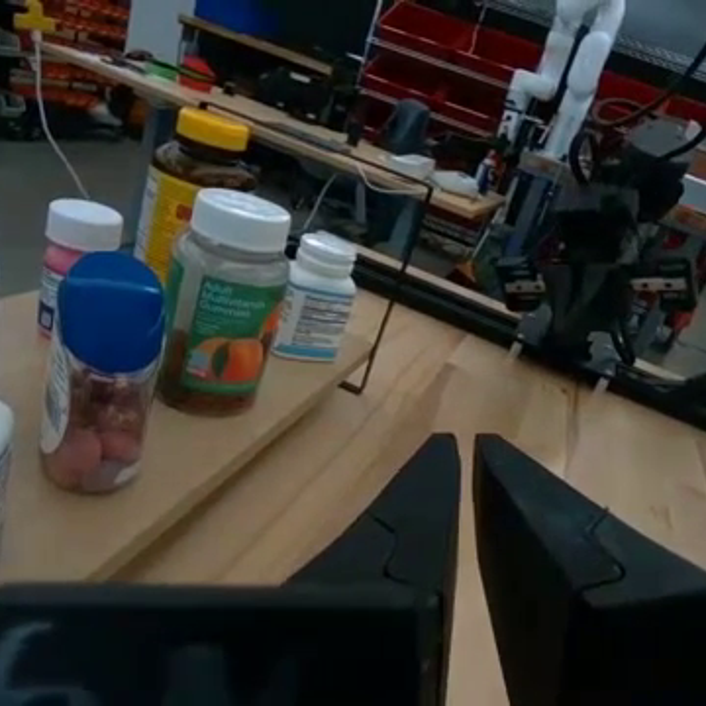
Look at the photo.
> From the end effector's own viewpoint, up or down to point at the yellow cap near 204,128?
Up.
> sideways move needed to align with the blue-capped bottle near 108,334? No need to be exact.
Left 0.13 m.
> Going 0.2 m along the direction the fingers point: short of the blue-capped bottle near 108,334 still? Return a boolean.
False
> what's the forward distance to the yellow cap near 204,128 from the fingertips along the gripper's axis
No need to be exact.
Roughly 0.35 m.
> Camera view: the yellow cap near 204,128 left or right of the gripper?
Left.
